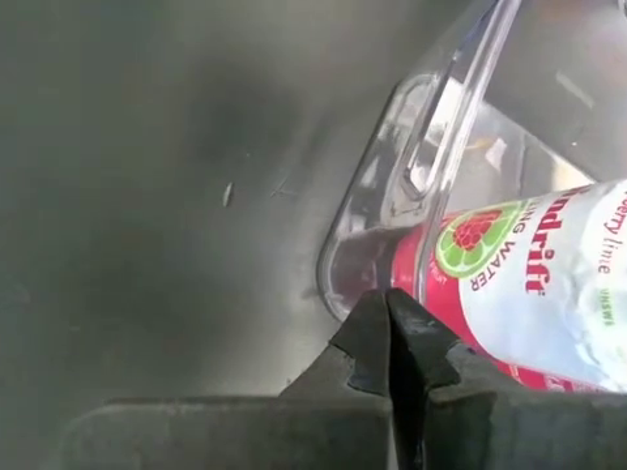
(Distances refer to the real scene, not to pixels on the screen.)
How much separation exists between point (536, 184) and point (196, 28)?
20.3cm

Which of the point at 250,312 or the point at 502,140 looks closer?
the point at 250,312

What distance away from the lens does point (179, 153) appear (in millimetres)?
185

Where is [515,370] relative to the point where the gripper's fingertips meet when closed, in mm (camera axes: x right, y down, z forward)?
(43, 21, 14)

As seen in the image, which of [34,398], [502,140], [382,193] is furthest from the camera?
[502,140]

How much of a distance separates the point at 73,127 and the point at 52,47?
32mm

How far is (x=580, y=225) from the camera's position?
0.347 feet

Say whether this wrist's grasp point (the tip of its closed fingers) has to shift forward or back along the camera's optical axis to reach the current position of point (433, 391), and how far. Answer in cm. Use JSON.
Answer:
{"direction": "back", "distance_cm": 4.7}

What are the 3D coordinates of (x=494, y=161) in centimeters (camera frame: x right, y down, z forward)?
(10.4, -4.2, 23.9)

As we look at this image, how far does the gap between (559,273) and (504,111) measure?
16.4 centimetres

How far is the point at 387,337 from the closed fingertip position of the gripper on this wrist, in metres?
0.029

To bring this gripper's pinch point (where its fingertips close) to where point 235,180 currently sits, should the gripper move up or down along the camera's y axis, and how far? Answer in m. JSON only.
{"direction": "up", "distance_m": 0.043}

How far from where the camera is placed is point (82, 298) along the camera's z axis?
16.9cm

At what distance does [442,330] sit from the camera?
8.0 cm

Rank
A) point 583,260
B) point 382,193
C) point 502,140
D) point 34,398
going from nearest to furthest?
point 583,260, point 34,398, point 382,193, point 502,140

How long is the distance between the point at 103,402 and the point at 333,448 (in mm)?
164

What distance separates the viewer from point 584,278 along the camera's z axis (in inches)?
3.95

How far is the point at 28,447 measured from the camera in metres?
0.160

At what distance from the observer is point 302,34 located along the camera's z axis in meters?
0.208

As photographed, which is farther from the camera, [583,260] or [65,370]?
[65,370]

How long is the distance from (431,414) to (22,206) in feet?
0.546

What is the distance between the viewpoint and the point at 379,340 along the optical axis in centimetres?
7.7

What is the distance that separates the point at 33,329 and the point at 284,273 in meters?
0.099

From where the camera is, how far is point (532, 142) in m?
0.250

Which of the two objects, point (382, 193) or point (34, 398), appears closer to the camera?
point (34, 398)

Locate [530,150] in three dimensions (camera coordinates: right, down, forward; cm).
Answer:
(13.1, -5.0, 24.9)

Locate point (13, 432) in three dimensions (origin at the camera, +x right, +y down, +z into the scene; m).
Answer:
(-0.108, 0.072, 0.159)
